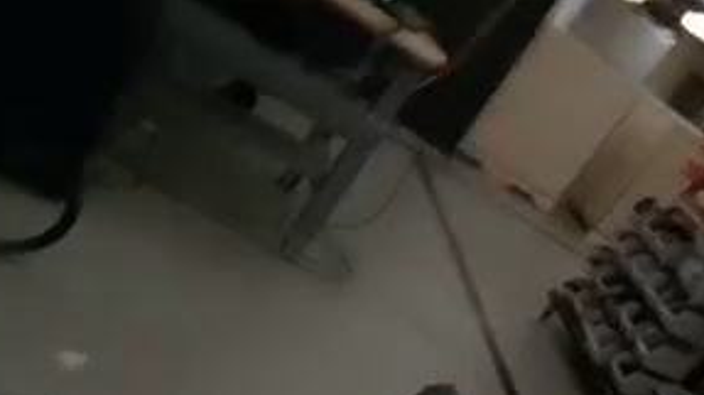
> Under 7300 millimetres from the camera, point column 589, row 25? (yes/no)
Yes.
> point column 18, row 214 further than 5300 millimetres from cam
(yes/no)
No.
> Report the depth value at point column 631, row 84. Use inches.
About 205.7 inches.
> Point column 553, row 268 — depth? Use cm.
About 474.3 centimetres.
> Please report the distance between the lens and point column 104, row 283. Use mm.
About 2249 millimetres.
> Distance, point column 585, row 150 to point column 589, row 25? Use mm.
About 825 millimetres.
